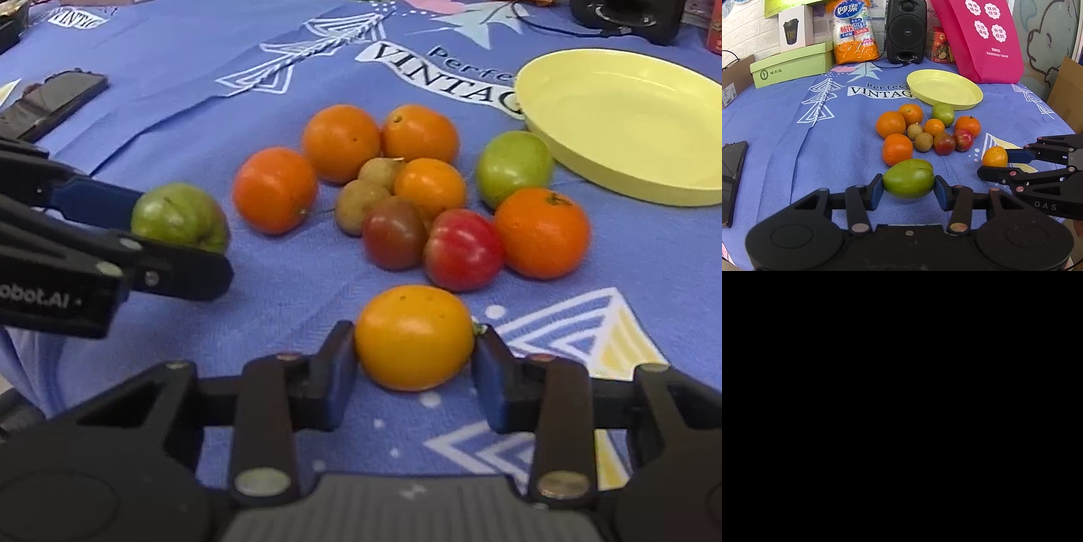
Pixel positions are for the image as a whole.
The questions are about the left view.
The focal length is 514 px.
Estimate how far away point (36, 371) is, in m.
0.17
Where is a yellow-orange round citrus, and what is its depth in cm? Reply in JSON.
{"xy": [413, 337], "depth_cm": 12.2}
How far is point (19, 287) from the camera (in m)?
0.09
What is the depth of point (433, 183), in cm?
22.7
